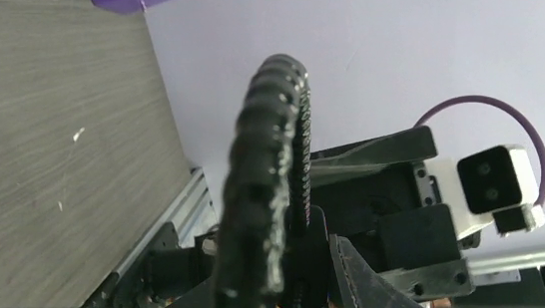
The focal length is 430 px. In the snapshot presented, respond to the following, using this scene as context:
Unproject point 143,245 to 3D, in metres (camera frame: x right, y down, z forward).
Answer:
(-0.166, 0.119, 0.562)

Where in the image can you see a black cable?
(267, 173)

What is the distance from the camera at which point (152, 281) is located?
1.774 feet

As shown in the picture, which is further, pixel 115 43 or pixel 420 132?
pixel 115 43

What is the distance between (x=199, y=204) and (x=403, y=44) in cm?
45.9

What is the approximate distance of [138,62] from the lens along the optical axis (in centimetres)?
66.8

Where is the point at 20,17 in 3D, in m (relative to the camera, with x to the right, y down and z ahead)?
(-0.236, -0.128, 0.432)

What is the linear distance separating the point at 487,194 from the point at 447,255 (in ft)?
0.17

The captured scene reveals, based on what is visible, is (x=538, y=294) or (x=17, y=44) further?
(x=538, y=294)

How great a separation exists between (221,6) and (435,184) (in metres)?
0.56

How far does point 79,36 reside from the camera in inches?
20.71

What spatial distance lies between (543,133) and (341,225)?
665 millimetres

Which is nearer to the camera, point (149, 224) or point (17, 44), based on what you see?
point (17, 44)

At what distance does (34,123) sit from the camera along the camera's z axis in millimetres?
420

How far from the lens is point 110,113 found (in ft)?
1.84

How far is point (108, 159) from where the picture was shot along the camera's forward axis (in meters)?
0.53

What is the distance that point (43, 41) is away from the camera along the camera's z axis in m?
0.46

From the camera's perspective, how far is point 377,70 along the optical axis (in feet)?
2.48
